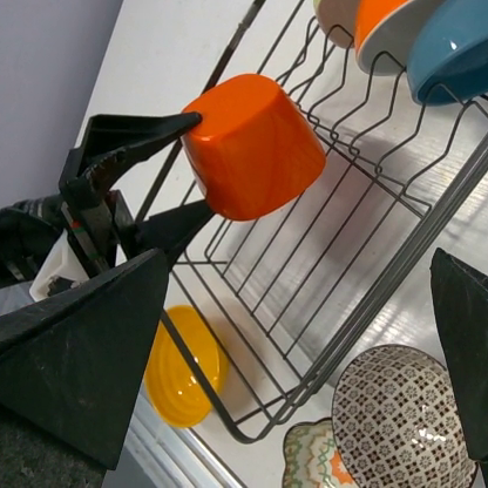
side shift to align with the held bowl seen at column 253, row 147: 1.6 in to the left
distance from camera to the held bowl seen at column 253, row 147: 13.6 in
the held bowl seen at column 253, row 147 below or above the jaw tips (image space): above
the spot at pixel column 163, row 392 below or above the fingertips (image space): below
